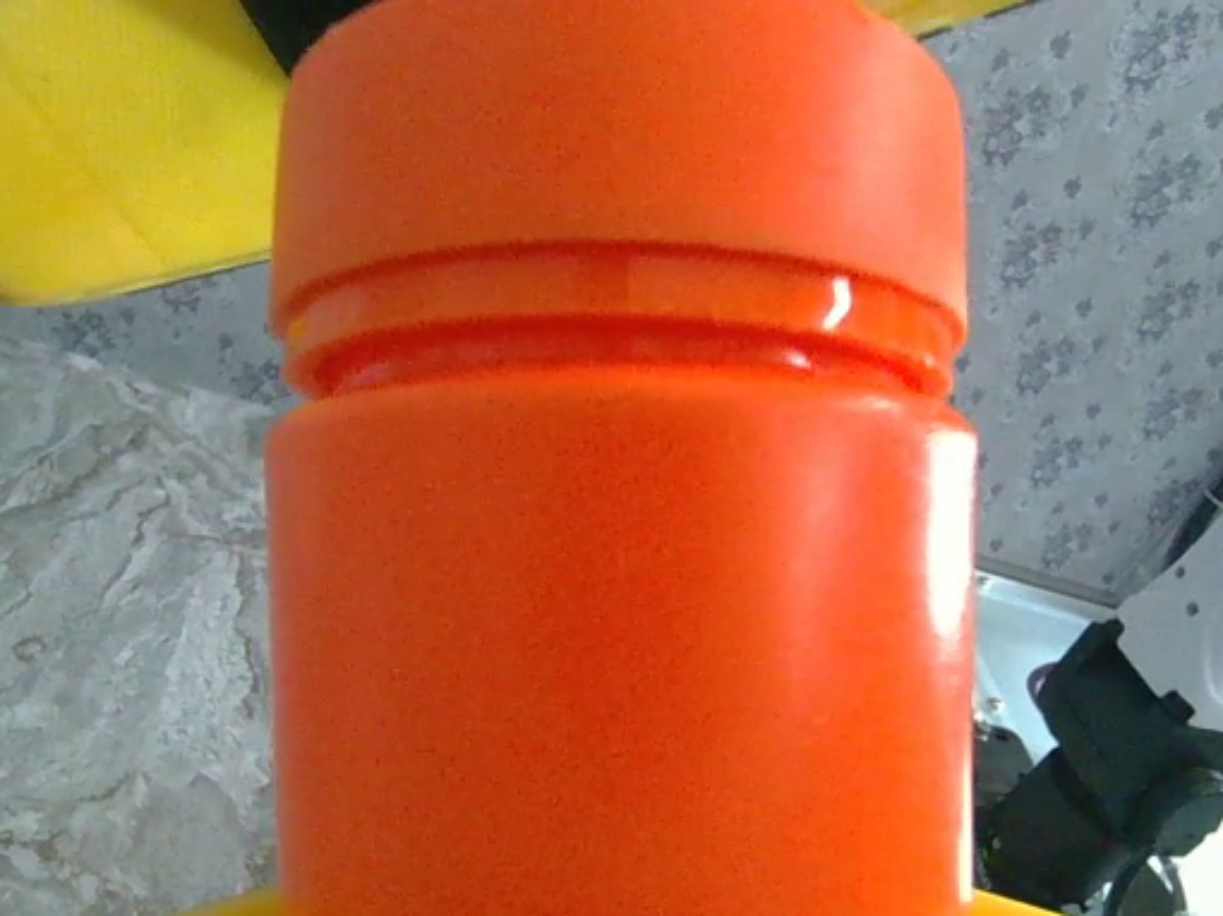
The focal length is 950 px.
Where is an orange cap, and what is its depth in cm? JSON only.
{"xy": [730, 125], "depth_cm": 5.0}
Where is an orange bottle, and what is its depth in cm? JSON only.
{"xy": [624, 468], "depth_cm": 5.0}
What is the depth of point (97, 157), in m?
0.11
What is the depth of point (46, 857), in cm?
33.0
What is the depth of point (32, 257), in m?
0.10
